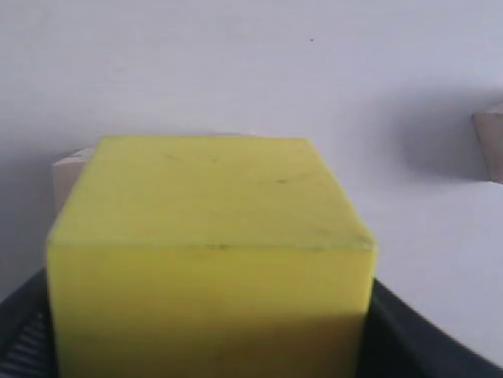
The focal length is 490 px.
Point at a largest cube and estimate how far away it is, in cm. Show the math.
Pixel: (211, 259)
Edge pixels: (49, 282), (370, 282)
Size in pixels = 370 - 49 = 321 px
Actual size ≈ 5.4 cm
Depth = focal length * actual size / size in pixels = 490 * 5.4 / 321 = 8.2 cm
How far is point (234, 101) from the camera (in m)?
0.25
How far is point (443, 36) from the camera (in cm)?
25.4
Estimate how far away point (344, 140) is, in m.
0.25
